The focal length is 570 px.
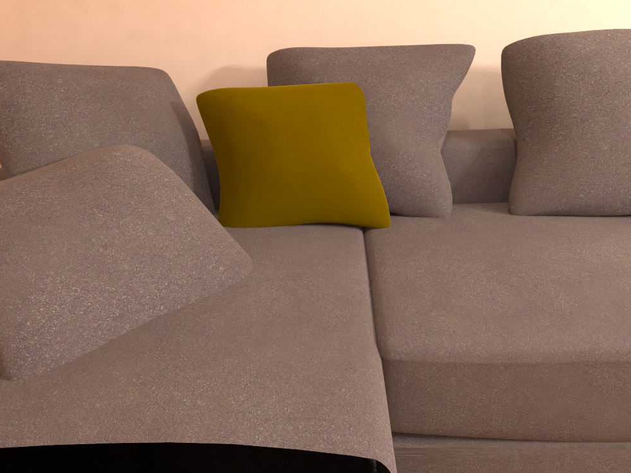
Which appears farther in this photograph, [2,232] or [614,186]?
[614,186]

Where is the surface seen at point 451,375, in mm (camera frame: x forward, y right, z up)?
(1170, 280, -286)

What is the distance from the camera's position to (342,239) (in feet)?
5.64

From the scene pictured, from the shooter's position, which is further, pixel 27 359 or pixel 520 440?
pixel 520 440

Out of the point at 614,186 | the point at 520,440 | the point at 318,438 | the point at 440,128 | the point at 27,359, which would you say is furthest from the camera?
the point at 440,128

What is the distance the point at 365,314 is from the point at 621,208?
1005 millimetres

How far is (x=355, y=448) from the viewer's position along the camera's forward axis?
0.88 metres

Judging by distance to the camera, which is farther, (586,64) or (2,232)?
(586,64)

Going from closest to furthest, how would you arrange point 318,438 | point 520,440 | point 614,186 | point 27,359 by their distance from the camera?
point 318,438 < point 27,359 < point 520,440 < point 614,186

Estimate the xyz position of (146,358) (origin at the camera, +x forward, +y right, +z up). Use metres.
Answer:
(1.08, -0.32, -0.23)

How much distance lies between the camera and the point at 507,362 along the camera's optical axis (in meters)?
1.15

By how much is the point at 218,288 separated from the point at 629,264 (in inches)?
39.7

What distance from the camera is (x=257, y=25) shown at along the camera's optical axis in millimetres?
2316

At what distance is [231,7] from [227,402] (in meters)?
1.81

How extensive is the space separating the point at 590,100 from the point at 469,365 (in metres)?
1.05

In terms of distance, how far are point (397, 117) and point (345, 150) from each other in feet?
0.76

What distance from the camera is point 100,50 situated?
7.79ft

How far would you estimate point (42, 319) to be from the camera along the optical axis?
1074 mm

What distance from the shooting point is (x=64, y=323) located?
1.09 metres

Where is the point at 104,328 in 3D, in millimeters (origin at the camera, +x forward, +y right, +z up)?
(1141, -425, -185)

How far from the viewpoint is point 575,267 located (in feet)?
4.57

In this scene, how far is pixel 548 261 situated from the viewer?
1436 millimetres

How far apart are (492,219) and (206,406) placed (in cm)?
119
